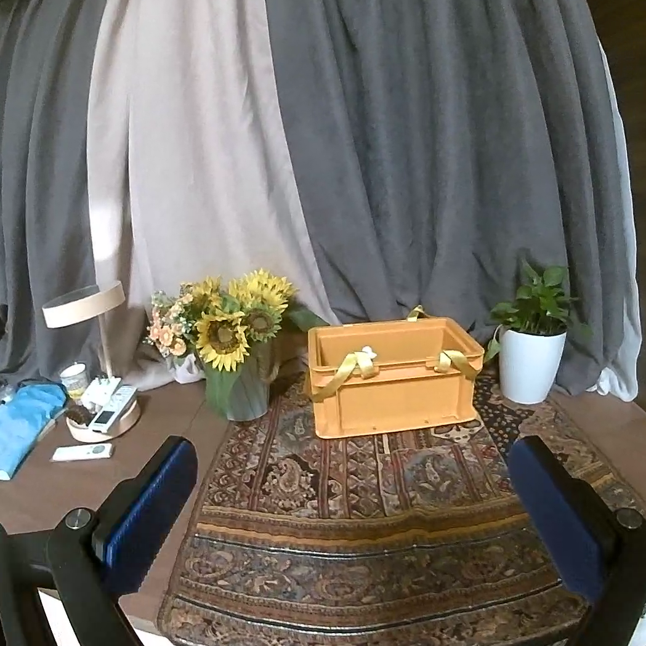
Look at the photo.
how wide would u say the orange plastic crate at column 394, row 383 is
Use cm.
Approximately 29.9 cm.

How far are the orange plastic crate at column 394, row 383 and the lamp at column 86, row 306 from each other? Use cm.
Approximately 56.1 cm.

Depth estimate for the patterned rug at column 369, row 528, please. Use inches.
Approximately 17.7 in.

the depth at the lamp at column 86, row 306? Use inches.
Approximately 21.6 in.

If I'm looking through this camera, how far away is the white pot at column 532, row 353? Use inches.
Approximately 25.7 in.

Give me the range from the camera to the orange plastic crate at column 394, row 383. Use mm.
Approximately 620 mm.

